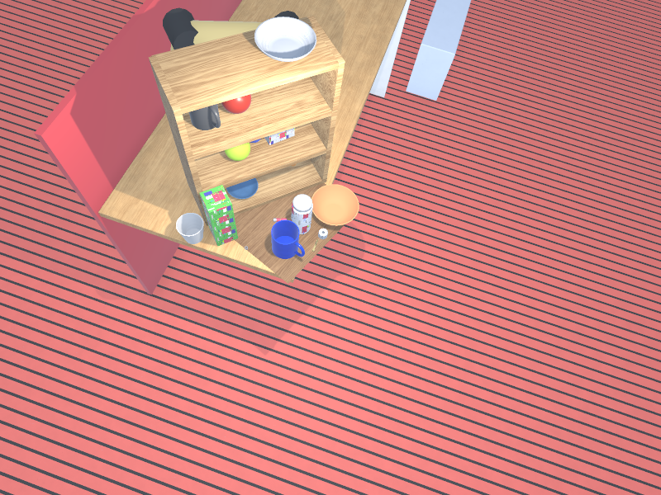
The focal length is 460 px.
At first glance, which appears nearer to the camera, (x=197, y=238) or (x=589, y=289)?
(x=197, y=238)

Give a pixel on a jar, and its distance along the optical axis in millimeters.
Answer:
[301,212], 1404 millimeters

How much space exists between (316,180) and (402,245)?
90.9cm

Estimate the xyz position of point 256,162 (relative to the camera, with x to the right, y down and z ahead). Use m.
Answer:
(-0.227, -0.259, 1.414)

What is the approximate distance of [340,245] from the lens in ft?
7.71

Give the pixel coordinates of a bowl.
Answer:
(335, 205)

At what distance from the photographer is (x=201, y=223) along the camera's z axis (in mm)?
1458

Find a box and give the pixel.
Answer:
(219,214)

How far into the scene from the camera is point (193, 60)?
3.660 ft

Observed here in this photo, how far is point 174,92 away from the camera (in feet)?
3.49

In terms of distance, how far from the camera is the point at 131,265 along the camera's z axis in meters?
1.85

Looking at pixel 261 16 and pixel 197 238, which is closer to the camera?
pixel 197 238

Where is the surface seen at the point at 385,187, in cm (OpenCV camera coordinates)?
(30.2, -33.0, 253.9)

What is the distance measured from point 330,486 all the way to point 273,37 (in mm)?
1649

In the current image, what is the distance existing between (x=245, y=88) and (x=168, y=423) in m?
1.45

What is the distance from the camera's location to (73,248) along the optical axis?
2203mm

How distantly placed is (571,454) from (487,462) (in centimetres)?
38.0

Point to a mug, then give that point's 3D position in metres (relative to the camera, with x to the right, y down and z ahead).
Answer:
(286, 236), at (-0.145, -0.037, 1.517)

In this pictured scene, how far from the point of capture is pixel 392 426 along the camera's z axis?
1.98 metres

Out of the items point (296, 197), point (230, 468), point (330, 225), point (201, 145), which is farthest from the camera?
point (230, 468)

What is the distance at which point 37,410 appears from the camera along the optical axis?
1875 millimetres
